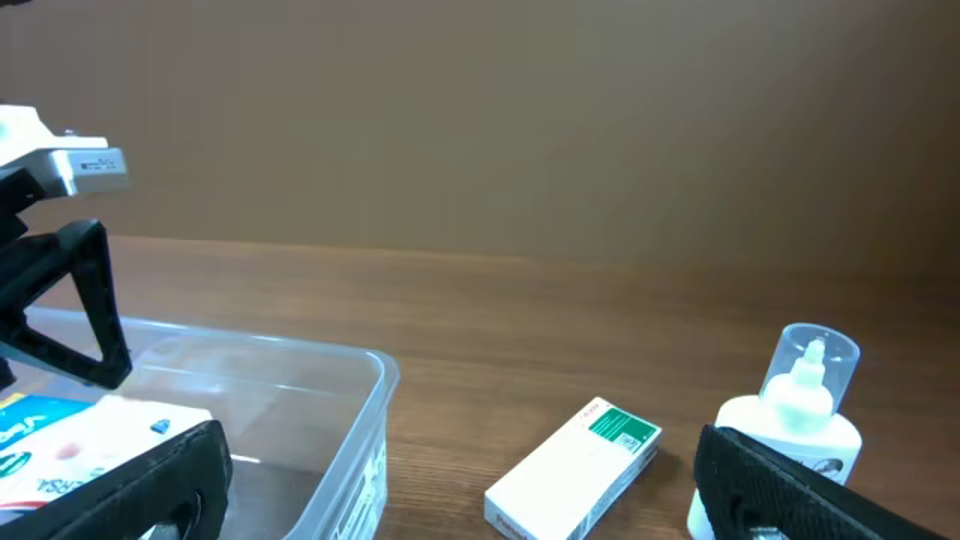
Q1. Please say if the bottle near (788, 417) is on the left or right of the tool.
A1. right

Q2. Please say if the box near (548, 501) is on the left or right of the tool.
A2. right

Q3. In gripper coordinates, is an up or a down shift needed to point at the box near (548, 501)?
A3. down

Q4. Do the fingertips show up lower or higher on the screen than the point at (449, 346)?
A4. lower

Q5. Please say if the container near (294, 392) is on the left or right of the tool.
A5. left

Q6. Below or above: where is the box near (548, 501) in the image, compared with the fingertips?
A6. below

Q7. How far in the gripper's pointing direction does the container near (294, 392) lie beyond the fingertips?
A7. 6.9 in

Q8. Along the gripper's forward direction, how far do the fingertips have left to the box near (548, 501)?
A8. 4.8 in

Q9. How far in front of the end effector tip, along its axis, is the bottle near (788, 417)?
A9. 4.1 in

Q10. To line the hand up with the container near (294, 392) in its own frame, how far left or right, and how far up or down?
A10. left 4.5 in, then down 5.0 in

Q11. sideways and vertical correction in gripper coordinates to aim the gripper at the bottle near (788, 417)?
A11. right 5.7 in, then down 3.3 in

